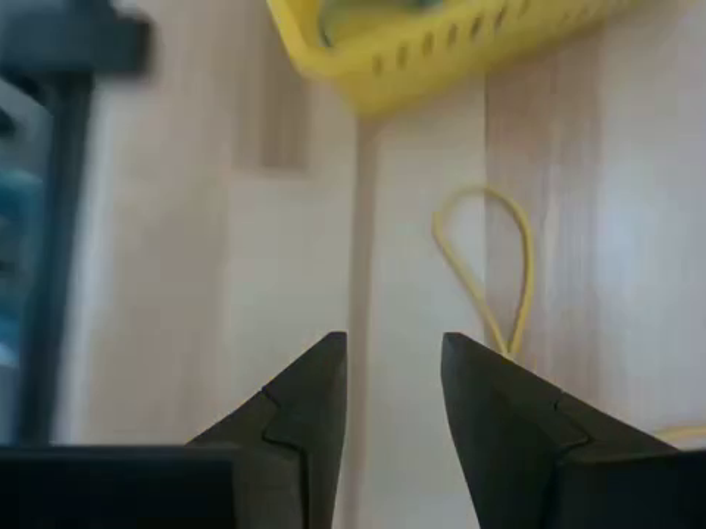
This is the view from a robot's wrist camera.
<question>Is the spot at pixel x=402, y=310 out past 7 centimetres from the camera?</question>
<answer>yes</answer>
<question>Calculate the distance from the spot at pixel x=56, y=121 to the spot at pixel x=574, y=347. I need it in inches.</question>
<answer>approximately 7.8 inches</answer>
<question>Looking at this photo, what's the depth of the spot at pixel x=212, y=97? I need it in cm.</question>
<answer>approximately 17.3 centimetres</answer>
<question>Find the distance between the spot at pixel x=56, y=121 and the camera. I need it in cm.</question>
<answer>approximately 17.6 centimetres</answer>
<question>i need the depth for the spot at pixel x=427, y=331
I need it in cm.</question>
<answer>approximately 15.5 centimetres</answer>
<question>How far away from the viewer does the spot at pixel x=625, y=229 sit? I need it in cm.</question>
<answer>approximately 15.4 centimetres</answer>
